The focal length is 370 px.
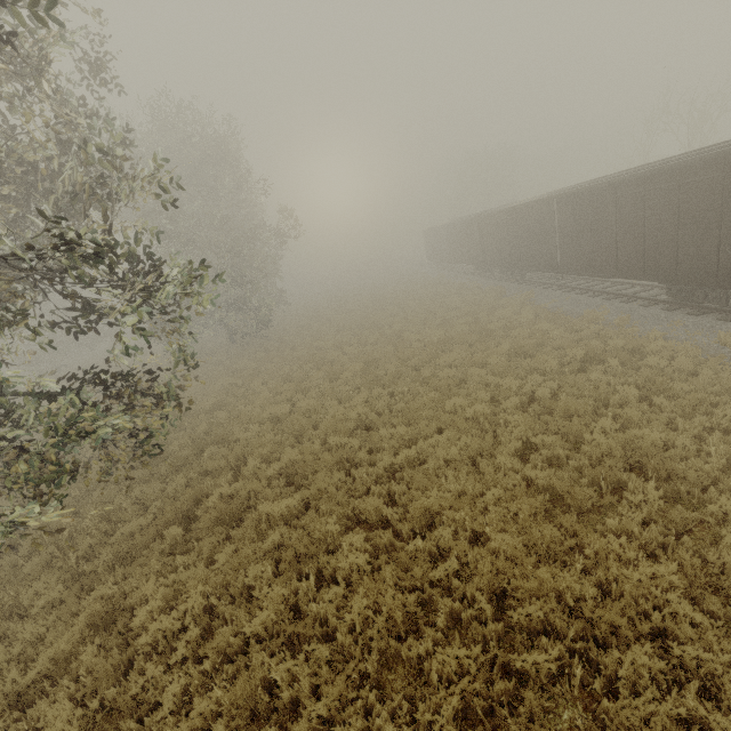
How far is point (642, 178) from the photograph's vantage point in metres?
12.3

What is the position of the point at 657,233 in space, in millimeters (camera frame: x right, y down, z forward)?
(9743, -4405, 12203)

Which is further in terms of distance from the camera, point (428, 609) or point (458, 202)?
point (458, 202)

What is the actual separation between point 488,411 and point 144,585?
8.42 metres

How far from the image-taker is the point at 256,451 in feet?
33.3

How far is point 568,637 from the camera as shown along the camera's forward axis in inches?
179

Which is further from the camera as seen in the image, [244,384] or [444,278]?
[444,278]

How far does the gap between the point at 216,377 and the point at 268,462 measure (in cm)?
1149

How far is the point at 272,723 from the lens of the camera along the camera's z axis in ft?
14.0

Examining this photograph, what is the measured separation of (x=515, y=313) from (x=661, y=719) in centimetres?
1717

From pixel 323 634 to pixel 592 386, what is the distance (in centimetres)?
887

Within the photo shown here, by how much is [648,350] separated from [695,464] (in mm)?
5676

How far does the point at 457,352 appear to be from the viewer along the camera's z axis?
14945mm

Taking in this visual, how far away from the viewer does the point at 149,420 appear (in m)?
15.8

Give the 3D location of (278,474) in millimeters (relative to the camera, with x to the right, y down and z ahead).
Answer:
(-2320, 2896, 9703)

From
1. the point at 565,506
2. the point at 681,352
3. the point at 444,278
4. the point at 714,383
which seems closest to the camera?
the point at 565,506

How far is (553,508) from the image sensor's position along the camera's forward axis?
21.7 feet

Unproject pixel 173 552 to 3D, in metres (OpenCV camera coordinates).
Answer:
(-4.12, 4.00, 7.82)

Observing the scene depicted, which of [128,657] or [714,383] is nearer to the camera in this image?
[128,657]

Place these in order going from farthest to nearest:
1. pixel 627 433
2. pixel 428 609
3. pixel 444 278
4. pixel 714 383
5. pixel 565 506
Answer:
pixel 444 278 → pixel 714 383 → pixel 627 433 → pixel 565 506 → pixel 428 609

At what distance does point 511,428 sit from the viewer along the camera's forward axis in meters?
8.88

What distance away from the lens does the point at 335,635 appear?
5.41 meters
